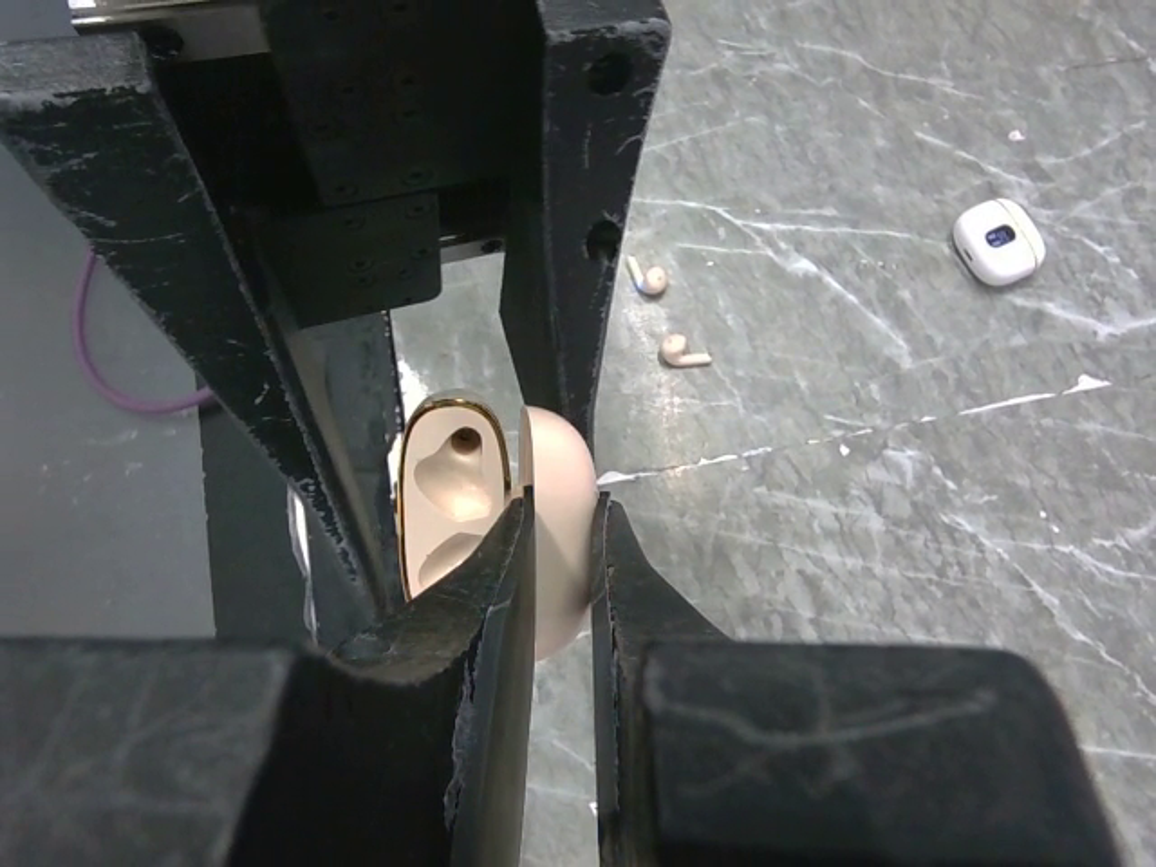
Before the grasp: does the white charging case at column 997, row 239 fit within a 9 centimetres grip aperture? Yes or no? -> Yes.
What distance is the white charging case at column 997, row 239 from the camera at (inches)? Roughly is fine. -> The camera is 17 inches from the white charging case at column 997, row 239.
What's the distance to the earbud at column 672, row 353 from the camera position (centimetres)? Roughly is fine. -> 43 centimetres or so.
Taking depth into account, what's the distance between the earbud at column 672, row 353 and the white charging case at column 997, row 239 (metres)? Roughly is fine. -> ~0.21 metres
